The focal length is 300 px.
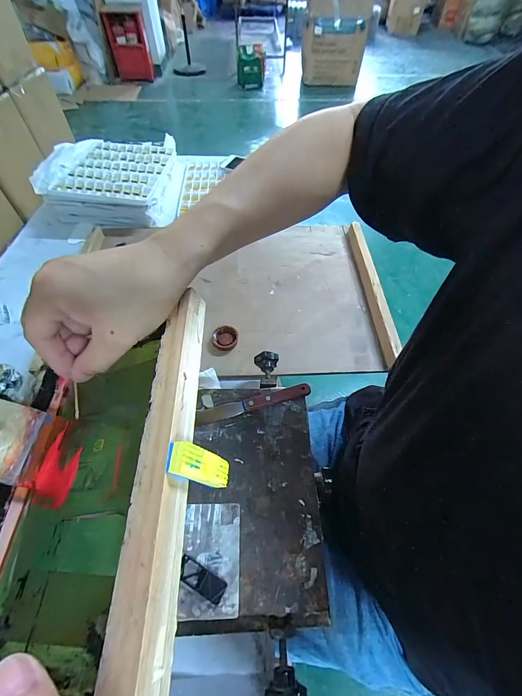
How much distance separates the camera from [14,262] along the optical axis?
0.65 meters

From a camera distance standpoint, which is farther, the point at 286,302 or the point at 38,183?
the point at 38,183

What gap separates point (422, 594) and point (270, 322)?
439mm

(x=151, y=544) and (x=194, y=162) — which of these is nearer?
(x=151, y=544)

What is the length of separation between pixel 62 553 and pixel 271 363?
32.0 cm

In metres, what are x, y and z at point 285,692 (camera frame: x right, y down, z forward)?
(0.022, 0.315, 0.277)

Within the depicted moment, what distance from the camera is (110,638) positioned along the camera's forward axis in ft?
0.51

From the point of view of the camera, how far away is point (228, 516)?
33.7cm

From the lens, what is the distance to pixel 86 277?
217mm

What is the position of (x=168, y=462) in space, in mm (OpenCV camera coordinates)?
(-60, 74, 194)

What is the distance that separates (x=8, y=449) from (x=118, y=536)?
5.01 inches

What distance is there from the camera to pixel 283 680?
11.36 inches

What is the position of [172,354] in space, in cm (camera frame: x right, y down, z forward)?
(-7.1, 0.5, 24.2)

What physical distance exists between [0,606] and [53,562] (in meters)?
0.05

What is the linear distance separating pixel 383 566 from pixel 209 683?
0.23m

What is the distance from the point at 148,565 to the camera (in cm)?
16.5

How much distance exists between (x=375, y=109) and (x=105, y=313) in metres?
0.29

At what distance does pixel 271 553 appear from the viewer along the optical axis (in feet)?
1.05

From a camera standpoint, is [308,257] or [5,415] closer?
[5,415]

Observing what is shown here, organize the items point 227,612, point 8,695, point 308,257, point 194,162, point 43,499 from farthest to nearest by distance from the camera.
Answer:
point 194,162
point 308,257
point 227,612
point 43,499
point 8,695

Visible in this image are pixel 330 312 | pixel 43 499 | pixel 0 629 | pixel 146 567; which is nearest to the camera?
pixel 146 567

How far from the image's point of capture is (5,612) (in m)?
0.22

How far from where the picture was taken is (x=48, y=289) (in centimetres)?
20.8
